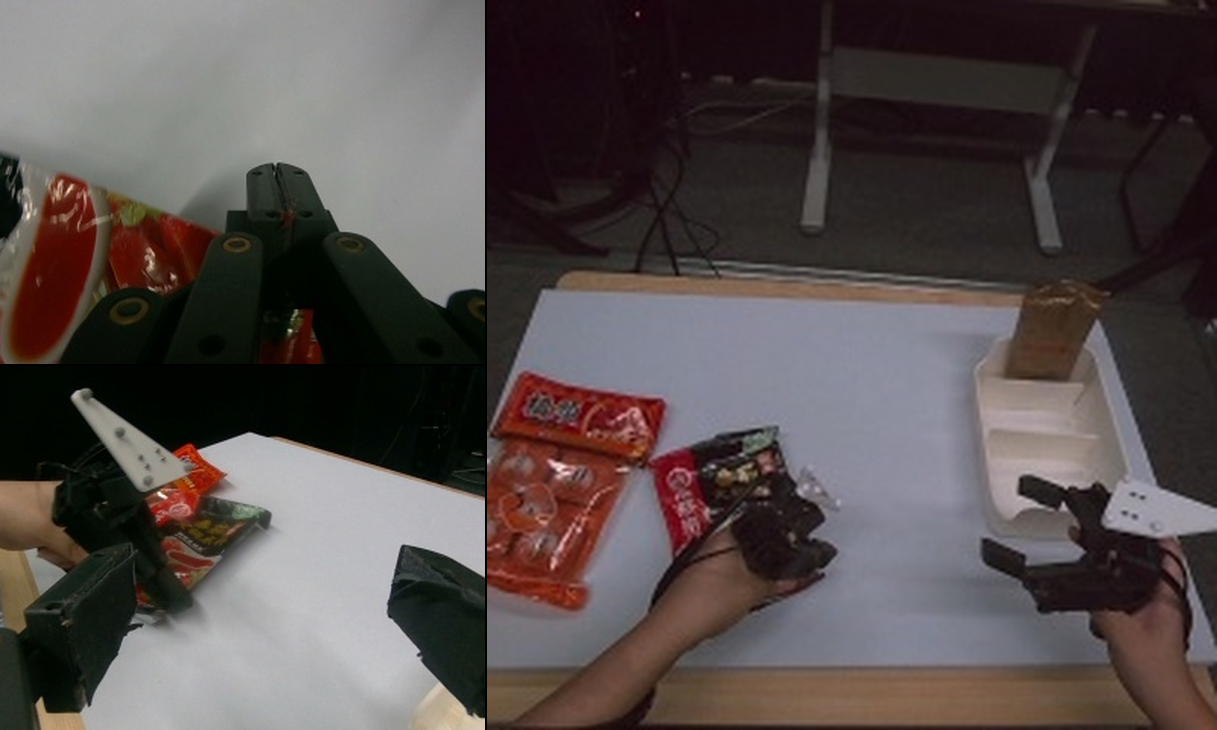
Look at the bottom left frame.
Need to know if the packet at (x=212, y=536) is further from the camera than the surface at (x=261, y=643).
Answer:
Yes
Measured from the camera, is the surface at (x=132, y=512) farther than the surface at (x=452, y=678)?
Answer:
Yes
Please report how much more distance separates the camera from the surface at (x=478, y=483) than from the surface at (x=307, y=484). In millimetres, please. A rough figure will do. Reply in plain English.
Answer:
It's 1225 millimetres deeper.
What's the camera's distance to the surface at (x=473, y=384) in millimetres? A rough figure will do. Reply in plain English.
Answer:
Looks like 1333 millimetres.
Estimate, in the real 3D scene, the distance from the packet at (x=212, y=536) to the surface at (x=473, y=384). In millimetres, please. A rough figure will do. Reply in plain English.
Answer:
roughly 1488 millimetres
Find the depth of the surface at (x=73, y=595). In millimetres, please. A rough figure will do. Reply in plain English.
Answer:
66 millimetres or so.
